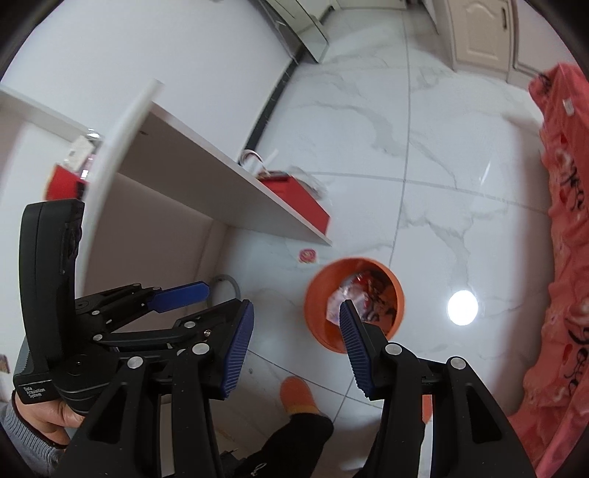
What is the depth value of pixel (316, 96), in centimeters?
Around 103.4 centimeters
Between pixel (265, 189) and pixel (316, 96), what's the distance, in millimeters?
Around 939 millimeters
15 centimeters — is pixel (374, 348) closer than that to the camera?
Yep
